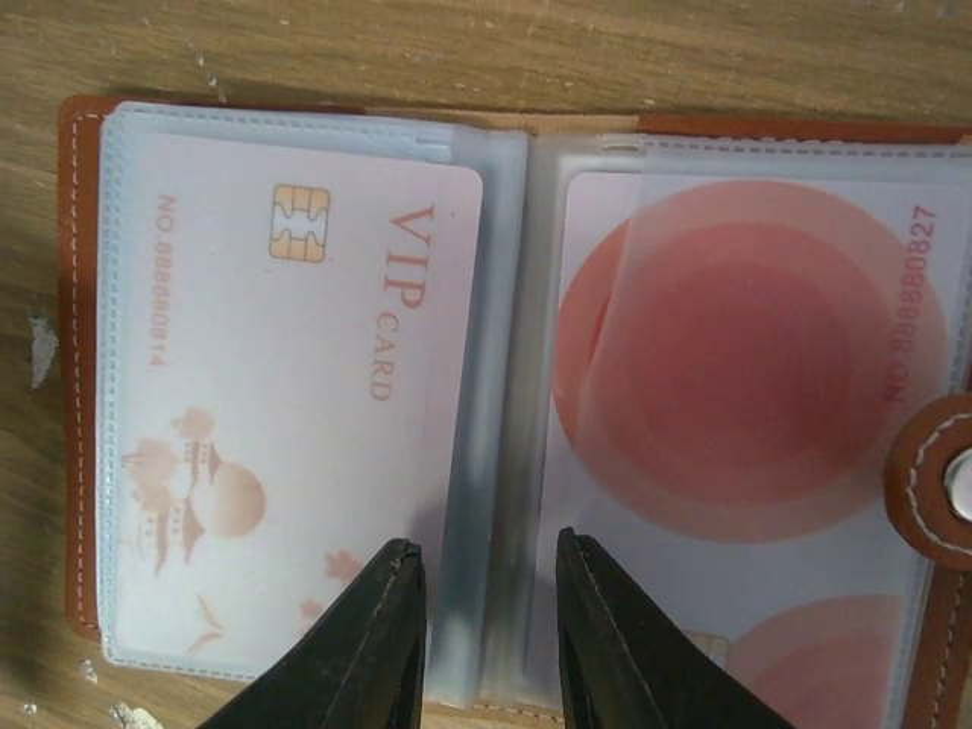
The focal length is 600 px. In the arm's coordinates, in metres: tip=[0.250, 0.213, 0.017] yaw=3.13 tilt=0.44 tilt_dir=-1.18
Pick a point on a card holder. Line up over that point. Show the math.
Card holder: pixel (939, 634)
Where the gripper would land: (491, 571)
Error right in the image ≈ 0.069 m
Error up in the image ≈ -0.009 m
Image right, in the arm's axes = (cos(yaw), sin(yaw)) = (cos(3.13), sin(3.13)) = (-1.000, 0.012)
Image up, in the arm's axes = (-sin(yaw), cos(yaw)) = (-0.012, -1.000)
Move = error right × image right + error up × image up = 0.069 × (-1.000, 0.012) + (-0.009) × (-0.012, -1.000) = (-0.069, 0.010) m
New position = tip + move = (0.250, 0.213) + (-0.069, 0.010) = (0.181, 0.223) m
Length of the move = √((-0.069)² + 0.010²) = 0.070 m
Lined up to begin with (within 0.02 m)? 0.070 ≥ 0.02, so no
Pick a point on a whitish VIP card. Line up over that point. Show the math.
Whitish VIP card: pixel (289, 287)
Where the gripper would land: (491, 571)
Error right in the image ≈ -0.031 m
Error up in the image ≈ 0.046 m
Image right, in the arm's axes = (cos(yaw), sin(yaw)) = (cos(3.13), sin(3.13)) = (-1.000, 0.012)
Image up, in the arm's axes = (-sin(yaw), cos(yaw)) = (-0.012, -1.000)
Move = error right × image right + error up × image up = -0.031 × (-1.000, 0.012) + 0.046 × (-0.012, -1.000) = (0.030, -0.046) m
New position = tip + move = (0.250, 0.213) + (0.030, -0.046) = (0.280, 0.167) m
Length of the move = √(0.030² + (-0.046)²) = 0.055 m
Lined up to begin with (within 0.02 m)? 0.055 ≥ 0.02, so no
